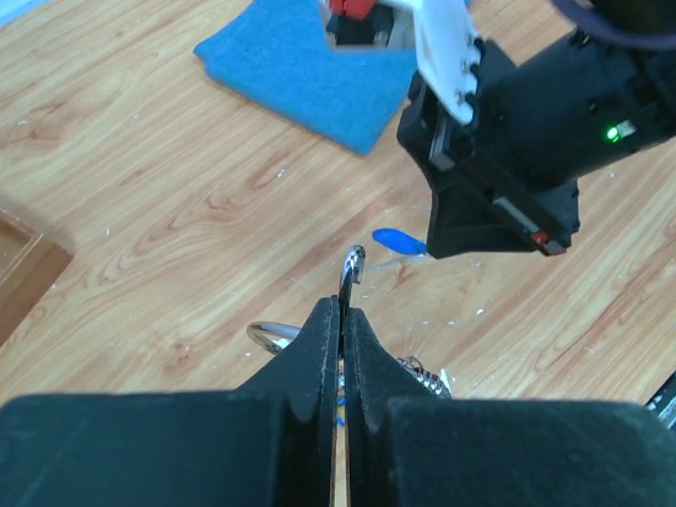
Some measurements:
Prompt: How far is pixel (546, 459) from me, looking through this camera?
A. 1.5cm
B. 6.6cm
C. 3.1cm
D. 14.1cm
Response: C

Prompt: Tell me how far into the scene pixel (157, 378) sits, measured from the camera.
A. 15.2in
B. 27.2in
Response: A

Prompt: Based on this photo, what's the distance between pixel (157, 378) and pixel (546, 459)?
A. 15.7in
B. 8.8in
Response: A

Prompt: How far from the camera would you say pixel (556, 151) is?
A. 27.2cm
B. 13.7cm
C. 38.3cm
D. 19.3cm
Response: D

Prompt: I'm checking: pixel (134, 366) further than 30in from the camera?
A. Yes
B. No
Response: B

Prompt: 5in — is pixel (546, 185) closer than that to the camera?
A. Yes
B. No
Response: B

